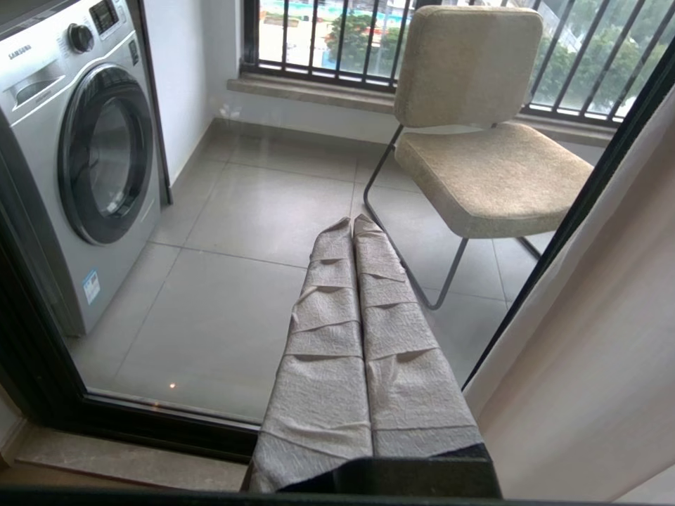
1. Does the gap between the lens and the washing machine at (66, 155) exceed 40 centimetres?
Yes
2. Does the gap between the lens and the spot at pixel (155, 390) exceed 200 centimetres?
No
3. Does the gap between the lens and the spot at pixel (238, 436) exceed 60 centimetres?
Yes
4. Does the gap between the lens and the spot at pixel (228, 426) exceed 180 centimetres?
No
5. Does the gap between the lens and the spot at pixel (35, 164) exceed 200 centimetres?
No
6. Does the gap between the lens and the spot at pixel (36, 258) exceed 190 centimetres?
No
